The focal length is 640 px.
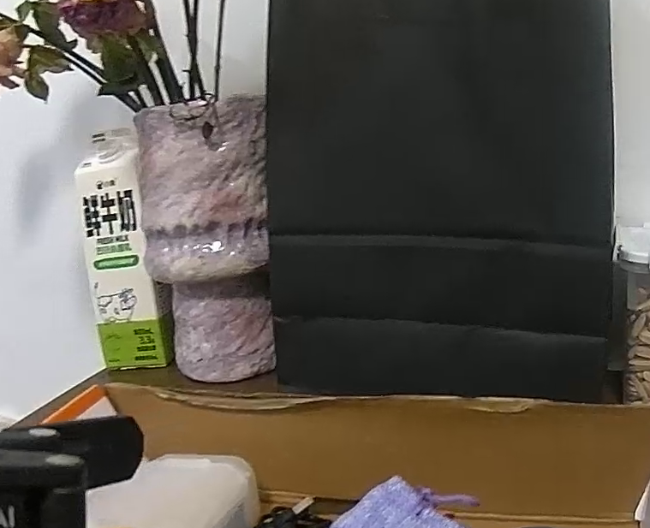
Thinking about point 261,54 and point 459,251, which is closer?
point 459,251

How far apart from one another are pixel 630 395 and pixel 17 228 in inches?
30.68

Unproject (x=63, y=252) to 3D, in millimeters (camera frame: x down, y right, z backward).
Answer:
(-29, -339, -779)

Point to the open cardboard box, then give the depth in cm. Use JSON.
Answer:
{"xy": [454, 436], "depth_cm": 30.7}

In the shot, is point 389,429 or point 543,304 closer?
point 389,429

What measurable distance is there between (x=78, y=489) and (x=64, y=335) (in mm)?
748

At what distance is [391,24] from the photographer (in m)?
0.428

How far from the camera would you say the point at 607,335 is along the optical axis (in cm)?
39.3

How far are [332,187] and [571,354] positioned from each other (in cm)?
20.8

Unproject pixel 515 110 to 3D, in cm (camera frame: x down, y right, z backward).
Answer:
(-10.3, 11.8, -39.5)

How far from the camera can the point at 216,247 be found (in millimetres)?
517

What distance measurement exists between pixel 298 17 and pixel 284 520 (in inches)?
13.82

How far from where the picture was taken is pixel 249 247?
1.719ft

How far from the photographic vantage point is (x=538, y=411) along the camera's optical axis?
0.949 feet

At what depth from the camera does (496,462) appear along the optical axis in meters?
0.302

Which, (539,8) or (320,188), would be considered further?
(320,188)

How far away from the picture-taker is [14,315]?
0.862 meters

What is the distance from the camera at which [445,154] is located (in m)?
0.425
